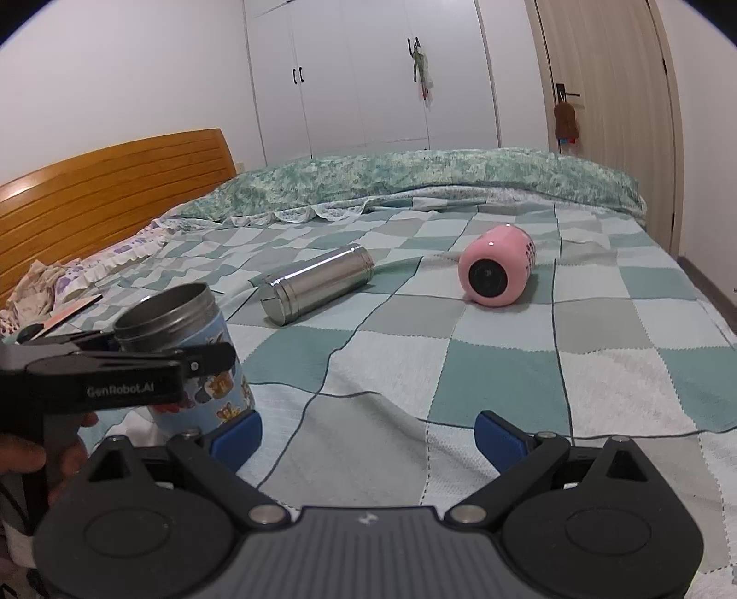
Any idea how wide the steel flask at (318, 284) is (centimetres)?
About 6.1 centimetres.
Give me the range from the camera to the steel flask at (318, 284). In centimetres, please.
About 41.3 centimetres.
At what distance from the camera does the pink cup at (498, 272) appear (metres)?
About 0.346 metres.
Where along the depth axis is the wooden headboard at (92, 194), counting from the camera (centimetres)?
About 110.4 centimetres.
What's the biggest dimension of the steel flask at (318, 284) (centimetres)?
About 16.0 centimetres.
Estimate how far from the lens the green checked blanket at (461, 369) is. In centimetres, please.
About 27.2 centimetres.
